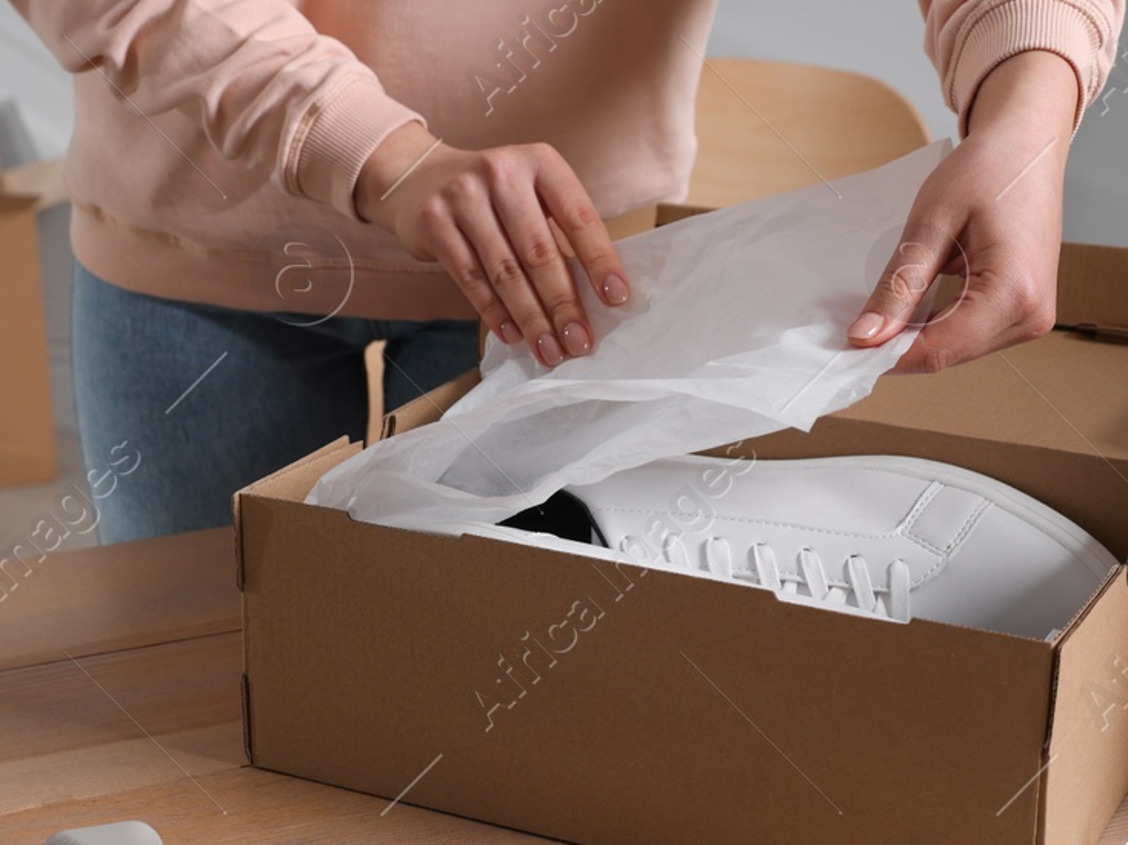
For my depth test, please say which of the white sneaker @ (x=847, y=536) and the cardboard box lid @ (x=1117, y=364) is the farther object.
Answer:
the cardboard box lid
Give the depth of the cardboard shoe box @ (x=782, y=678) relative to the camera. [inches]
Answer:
approx. 31.8 inches
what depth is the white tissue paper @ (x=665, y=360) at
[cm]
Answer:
approx. 87.0 centimeters
